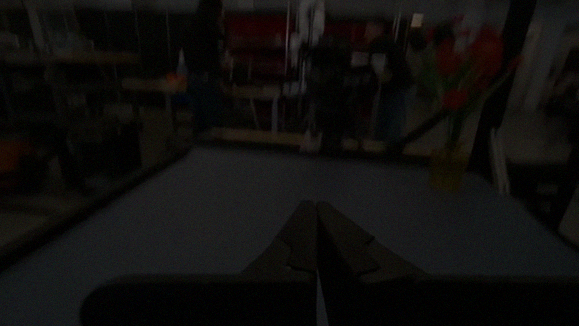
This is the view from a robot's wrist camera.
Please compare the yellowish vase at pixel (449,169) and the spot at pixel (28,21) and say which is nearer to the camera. The yellowish vase at pixel (449,169).
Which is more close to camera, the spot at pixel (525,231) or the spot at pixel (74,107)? The spot at pixel (525,231).
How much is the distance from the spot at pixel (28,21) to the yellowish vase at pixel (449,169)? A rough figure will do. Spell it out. Sixteen feet.
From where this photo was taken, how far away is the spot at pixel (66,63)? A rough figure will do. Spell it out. Ten feet.
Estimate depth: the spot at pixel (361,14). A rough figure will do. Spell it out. Thirteen feet.
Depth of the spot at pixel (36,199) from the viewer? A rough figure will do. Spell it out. Seven feet.
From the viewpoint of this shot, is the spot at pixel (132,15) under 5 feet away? Nope.
